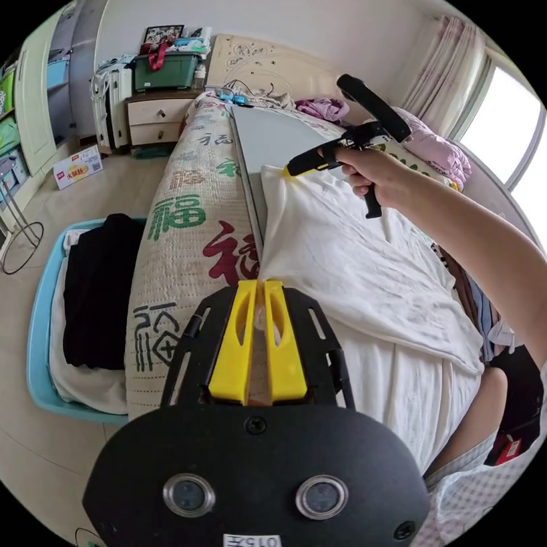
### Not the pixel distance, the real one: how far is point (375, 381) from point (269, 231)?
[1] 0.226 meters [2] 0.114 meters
1

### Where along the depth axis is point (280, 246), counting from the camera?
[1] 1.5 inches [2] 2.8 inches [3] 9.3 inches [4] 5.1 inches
3

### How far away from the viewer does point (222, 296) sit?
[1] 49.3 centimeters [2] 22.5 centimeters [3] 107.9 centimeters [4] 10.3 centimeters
4

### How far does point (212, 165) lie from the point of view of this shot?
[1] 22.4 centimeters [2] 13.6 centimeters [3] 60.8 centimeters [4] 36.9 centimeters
4

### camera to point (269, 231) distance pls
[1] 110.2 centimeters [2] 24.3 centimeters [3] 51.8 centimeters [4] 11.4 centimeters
2

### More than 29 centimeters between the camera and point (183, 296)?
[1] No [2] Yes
1

